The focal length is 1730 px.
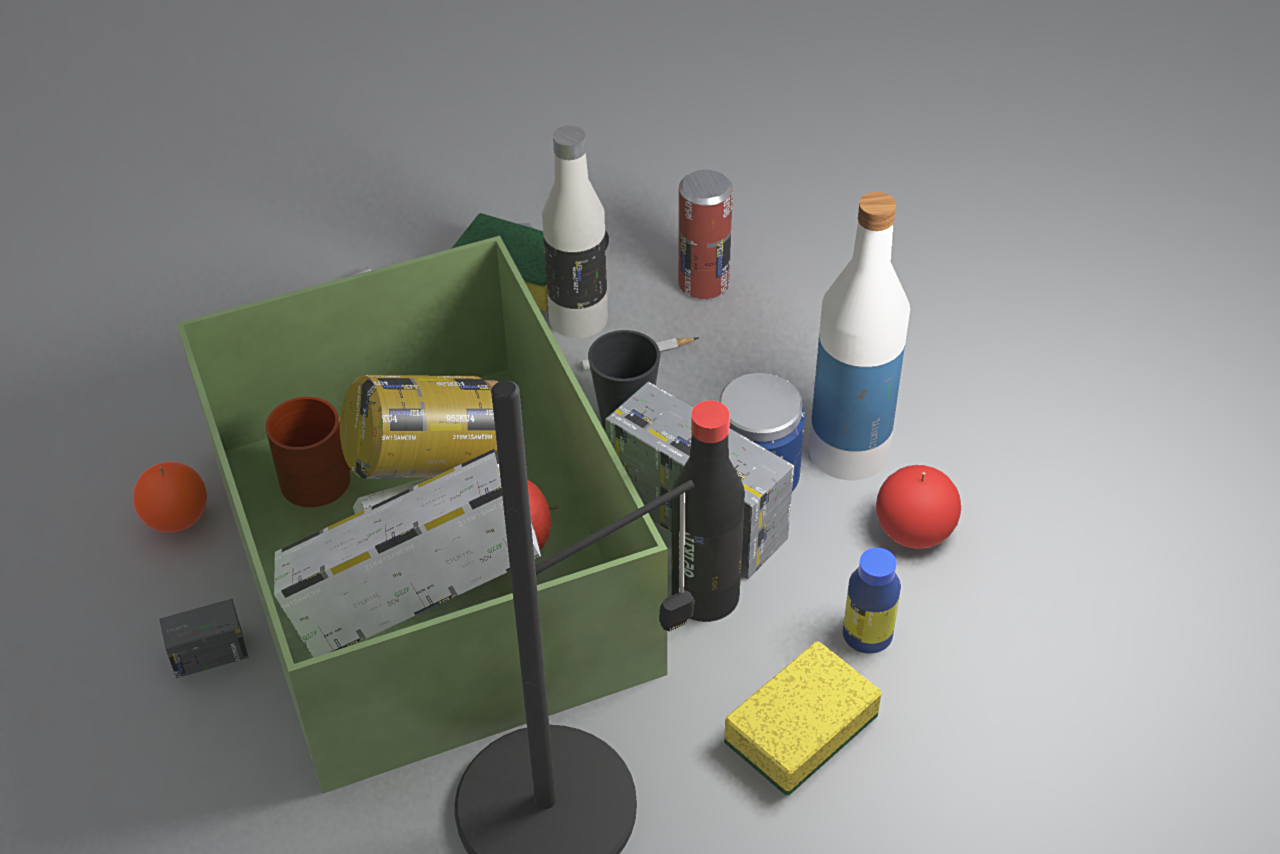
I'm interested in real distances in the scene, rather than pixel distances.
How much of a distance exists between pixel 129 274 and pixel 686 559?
73.5cm

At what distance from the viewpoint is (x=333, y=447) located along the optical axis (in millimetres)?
1554

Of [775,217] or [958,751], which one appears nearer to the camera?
[958,751]

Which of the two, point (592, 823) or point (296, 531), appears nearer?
point (592, 823)

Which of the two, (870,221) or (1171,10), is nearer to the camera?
(870,221)

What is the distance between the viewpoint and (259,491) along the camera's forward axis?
1.60 metres

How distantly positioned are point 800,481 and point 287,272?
59.8cm

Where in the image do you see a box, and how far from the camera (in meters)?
[203, 638], 1.441 meters

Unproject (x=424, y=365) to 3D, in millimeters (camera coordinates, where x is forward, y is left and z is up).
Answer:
(1662, 207, 59)

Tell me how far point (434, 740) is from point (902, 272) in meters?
0.73

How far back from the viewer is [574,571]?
1.54m

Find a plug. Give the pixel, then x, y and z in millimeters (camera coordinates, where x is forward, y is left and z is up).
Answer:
(676, 610), at (1263, -27, -134)

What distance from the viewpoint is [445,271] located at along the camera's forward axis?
1.59 meters

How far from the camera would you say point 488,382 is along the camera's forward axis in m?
1.49

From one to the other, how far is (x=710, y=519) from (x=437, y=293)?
14.82 inches

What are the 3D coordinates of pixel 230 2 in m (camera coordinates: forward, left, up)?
(2.159, 0.511, 0.530)

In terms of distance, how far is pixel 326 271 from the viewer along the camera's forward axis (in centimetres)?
181.5

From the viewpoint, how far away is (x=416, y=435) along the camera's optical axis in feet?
4.67

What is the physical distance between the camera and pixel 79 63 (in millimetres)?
2074
